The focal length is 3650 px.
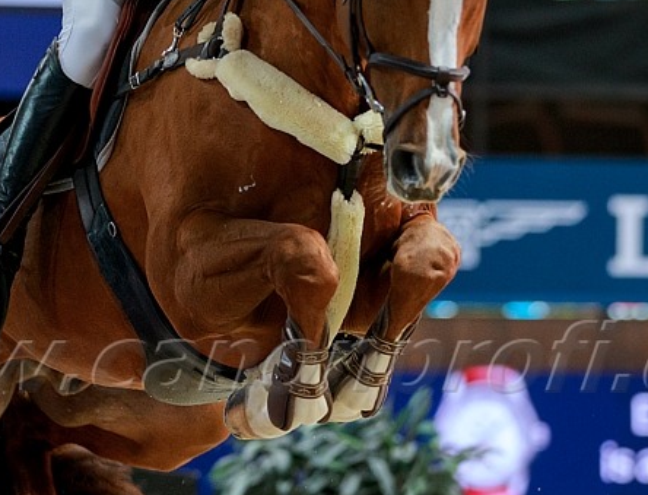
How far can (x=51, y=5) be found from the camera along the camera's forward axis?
15115 millimetres

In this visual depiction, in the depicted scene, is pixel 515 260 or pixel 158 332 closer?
pixel 158 332

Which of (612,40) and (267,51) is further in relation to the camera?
(612,40)

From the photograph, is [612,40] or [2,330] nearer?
[2,330]

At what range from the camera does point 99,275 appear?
6.59 meters

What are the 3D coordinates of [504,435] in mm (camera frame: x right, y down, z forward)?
(875, 914, 17761)

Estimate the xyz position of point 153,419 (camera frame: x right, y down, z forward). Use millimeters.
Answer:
(-336, 341, 7228)

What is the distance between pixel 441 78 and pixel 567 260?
12855 mm

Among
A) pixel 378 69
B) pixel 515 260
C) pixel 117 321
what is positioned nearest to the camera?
pixel 378 69

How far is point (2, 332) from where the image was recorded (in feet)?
22.9

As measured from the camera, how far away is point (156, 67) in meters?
6.24

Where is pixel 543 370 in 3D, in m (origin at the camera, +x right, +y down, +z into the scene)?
(1.11, 0.62, 18.54)

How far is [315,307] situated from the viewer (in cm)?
555

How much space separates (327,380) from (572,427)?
40.1 feet

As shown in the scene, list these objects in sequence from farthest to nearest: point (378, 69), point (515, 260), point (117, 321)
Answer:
point (515, 260) → point (117, 321) → point (378, 69)

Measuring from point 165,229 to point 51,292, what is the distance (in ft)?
3.01

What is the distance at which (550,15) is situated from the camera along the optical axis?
19487 mm

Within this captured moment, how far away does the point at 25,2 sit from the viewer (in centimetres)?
1511

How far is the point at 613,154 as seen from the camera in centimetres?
2031

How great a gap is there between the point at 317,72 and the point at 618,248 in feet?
40.9

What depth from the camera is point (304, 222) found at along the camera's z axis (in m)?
5.85

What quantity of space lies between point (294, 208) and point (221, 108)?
0.68 feet

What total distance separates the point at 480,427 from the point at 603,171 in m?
1.46
